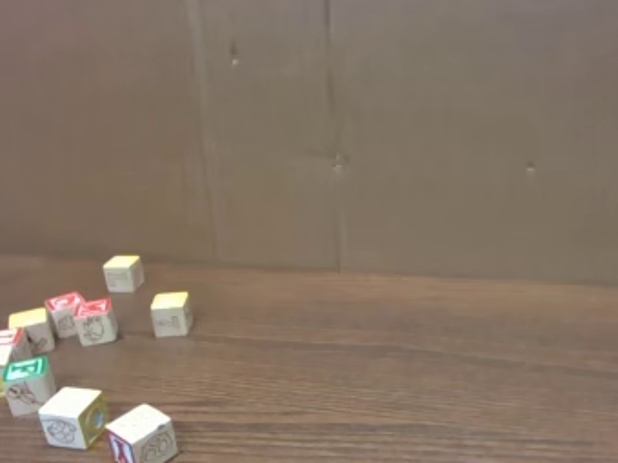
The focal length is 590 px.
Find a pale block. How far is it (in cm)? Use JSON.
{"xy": [29, 382], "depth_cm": 42.8}
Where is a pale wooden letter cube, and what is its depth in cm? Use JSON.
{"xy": [142, 438], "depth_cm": 36.3}
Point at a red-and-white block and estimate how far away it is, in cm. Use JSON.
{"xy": [93, 313], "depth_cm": 51.8}
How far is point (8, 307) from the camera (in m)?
0.612
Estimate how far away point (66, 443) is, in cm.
39.7
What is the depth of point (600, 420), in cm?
40.1
